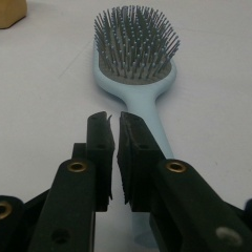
Q: Figure out whether the spot at pixel <53, 230> or the spot at pixel <32, 92> is nearer the camera.
A: It's the spot at pixel <53, 230>.
Q: What is the true 3D distance from the spot at pixel <182, 32> to the light-blue hairbrush at <134, 47>?
A: Straight line: 12.0 cm.
Q: distance camera the spot at pixel <50, 141>
A: It's 16.1 cm away.
Q: How far does the spot at pixel <30, 23> lie from the point of view of this shot?
A: Around 28.8 cm.
Q: i need the depth for the light-blue hairbrush at <134, 47>
A: That's 18.0 cm.
Q: Say the depth of the spot at pixel <219, 34>.
A: 27.4 cm or so.
Q: Tell me the distance between the spot at pixel <32, 92> and the spot at pixel <30, 23>.
A: I'd say 14.7 cm.
